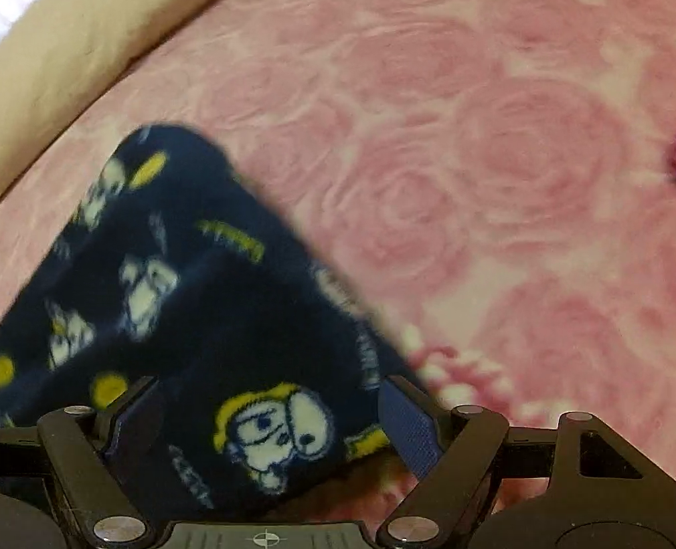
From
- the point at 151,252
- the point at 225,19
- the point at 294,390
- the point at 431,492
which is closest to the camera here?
the point at 431,492

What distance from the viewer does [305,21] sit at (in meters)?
0.493

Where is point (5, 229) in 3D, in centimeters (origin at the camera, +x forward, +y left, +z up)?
(61.0, 47.8, 6.6)

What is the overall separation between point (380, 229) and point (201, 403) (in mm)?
160

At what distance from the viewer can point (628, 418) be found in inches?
8.22

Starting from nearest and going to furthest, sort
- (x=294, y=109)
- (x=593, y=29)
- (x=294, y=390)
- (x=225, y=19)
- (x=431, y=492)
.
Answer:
1. (x=431, y=492)
2. (x=294, y=390)
3. (x=593, y=29)
4. (x=294, y=109)
5. (x=225, y=19)

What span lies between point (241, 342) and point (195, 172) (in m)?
0.114

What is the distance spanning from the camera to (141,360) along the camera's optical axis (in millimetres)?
256

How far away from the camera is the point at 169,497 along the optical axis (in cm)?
23.2

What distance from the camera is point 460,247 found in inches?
11.62

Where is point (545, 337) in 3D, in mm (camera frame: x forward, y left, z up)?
(248, -111, -33)

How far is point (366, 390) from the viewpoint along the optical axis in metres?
0.221

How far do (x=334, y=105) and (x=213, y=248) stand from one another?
20.5 centimetres

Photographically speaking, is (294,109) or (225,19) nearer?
(294,109)

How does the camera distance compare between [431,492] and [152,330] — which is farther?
[152,330]

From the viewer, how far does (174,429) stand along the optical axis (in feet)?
0.798

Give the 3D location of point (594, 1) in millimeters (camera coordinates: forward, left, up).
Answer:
(331, -222, 219)

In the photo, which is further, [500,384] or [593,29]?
[593,29]

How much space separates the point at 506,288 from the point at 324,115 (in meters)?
0.219

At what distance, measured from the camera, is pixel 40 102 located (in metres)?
0.611

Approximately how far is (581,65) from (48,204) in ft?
2.028

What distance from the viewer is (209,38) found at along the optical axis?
0.572 metres

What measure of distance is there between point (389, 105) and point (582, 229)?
0.601 ft
